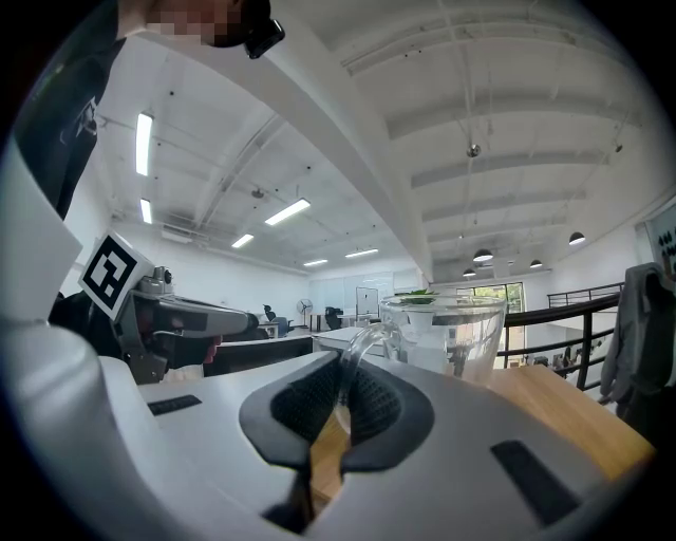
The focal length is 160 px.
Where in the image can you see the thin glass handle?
[344,370]

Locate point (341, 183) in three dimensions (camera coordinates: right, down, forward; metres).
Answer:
(-0.006, -2.107, 3.493)

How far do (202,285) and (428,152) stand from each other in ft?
24.384

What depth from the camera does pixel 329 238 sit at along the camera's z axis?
641.4cm

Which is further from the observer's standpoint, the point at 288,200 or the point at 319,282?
the point at 319,282

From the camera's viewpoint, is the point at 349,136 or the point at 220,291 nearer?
the point at 349,136

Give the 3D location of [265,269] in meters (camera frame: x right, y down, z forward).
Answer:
(-3.213, -0.111, 6.374)

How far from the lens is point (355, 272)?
6.942m

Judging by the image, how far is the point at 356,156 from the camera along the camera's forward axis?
1.080m

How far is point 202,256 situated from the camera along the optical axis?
15.238 ft

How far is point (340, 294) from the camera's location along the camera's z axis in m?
6.940

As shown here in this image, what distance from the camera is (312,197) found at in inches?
154.86

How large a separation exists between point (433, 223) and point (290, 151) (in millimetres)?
4590

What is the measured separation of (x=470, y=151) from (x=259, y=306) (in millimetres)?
7364

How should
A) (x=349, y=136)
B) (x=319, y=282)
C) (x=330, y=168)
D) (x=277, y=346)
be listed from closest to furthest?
(x=277, y=346) → (x=349, y=136) → (x=330, y=168) → (x=319, y=282)

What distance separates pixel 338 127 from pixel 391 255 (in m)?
6.150

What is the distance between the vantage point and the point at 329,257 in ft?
23.914

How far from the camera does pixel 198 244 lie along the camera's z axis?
442.0cm
